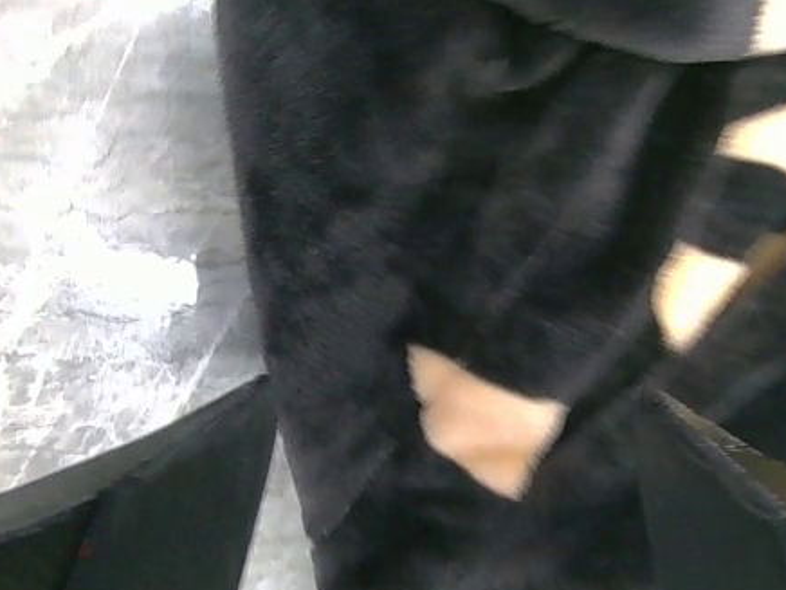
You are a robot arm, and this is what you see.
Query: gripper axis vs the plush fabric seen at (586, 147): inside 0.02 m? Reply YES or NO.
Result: NO
